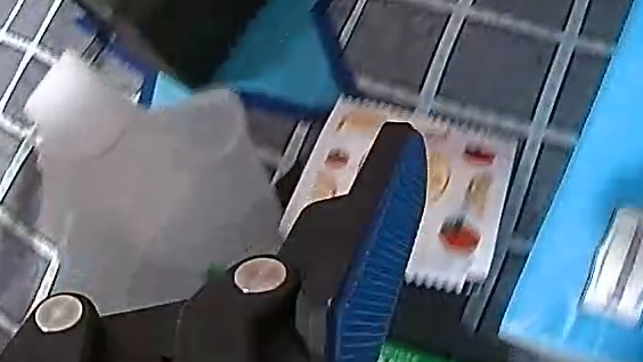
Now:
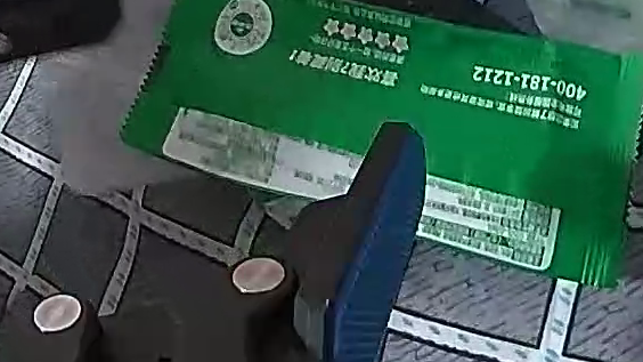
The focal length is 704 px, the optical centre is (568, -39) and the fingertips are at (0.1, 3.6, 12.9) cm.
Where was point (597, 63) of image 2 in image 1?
out of view
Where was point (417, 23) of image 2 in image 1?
[424, 357]
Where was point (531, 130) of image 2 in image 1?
out of view
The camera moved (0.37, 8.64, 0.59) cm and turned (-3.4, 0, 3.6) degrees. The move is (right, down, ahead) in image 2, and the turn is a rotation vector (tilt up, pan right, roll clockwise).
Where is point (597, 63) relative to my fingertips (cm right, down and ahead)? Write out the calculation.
Match in image 1: out of view, so can't triangulate
Estimated depth ≈ 16.4 cm
Right of the camera = (x - centre x) * depth / focal length = (597 - 568) * 16.4 / 704 = 0.7 cm
Down from the camera = (y - centre y) * depth / focal length = (63 - (-39)) * 16.4 / 704 = 2.4 cm
Offset = (right, down, depth) - fingertips = (0.7, 2.4, 16.4) - (0.1, 3.6, 12.9) = (0.6, -1.2, 3.5) cm
If I closed now, would that point be between the fingertips? no
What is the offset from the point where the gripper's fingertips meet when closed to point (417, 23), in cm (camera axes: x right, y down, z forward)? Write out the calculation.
Match in image 1: (424, 357)
Lens distortion: too large to triangulate
Estimated depth ≈ 16.9 cm
Right of the camera = (x - centre x) * depth / focal length = (417 - 568) * 16.9 / 704 = -3.6 cm
Down from the camera = (y - centre y) * depth / focal length = (23 - (-39)) * 16.9 / 704 = 1.5 cm
Offset = (right, down, depth) - fingertips = (-3.6, 1.5, 16.9) - (0.1, 3.6, 12.9) = (-3.7, -2.1, 4.0) cm
If I closed now, would that point be between the fingertips? no
